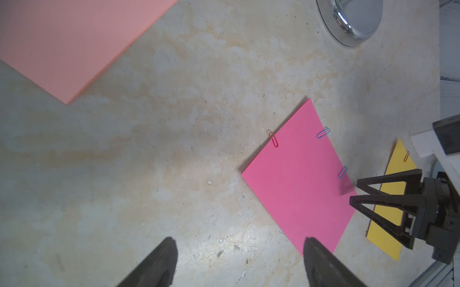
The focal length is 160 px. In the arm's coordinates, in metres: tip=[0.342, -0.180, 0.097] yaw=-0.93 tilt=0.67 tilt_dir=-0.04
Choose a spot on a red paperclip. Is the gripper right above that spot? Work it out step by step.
Red paperclip: at (270, 134)
Where the gripper would land: (201, 206)
Offset right in the picture ≈ 0.088 m
Offset up in the picture ≈ 0.076 m
Picture right, in the arm's axes = (cos(yaw), sin(yaw)) = (cos(-0.93), sin(-0.93)) = (0.598, -0.802)
Picture up, in the arm's axes = (-sin(yaw), cos(yaw)) = (0.802, 0.598)
Move = offset right × picture right + offset up × picture up = 0.088 × (0.598, -0.802) + 0.076 × (0.802, 0.598) = (0.114, -0.025) m
New position = tip + move = (0.342, -0.180) + (0.114, -0.025) = (0.456, -0.205) m
Length of the move = √(0.114² + (-0.025)²) = 0.117 m
Lined up (within 0.02 m)? 0.117 ≥ 0.02, so no
